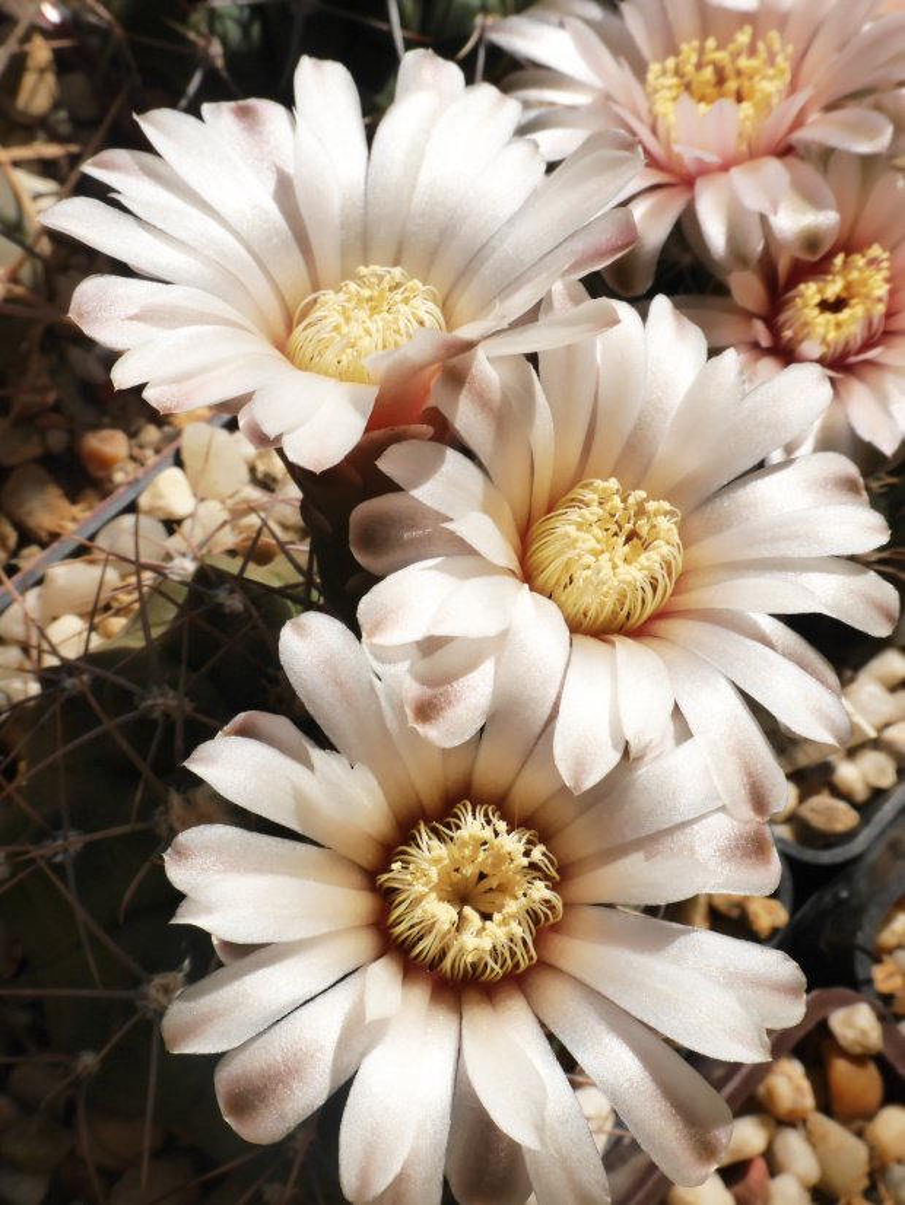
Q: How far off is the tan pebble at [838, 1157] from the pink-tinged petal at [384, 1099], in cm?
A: Roughly 9.3 cm
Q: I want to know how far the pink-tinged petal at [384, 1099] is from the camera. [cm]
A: Roughly 12.6 cm
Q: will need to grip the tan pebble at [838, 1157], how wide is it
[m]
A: Roughly 0.006 m
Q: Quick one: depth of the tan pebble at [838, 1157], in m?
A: Roughly 0.198 m
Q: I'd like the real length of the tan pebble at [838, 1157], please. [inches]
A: Roughly 0.4 in
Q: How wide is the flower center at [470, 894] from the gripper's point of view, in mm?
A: Roughly 15 mm
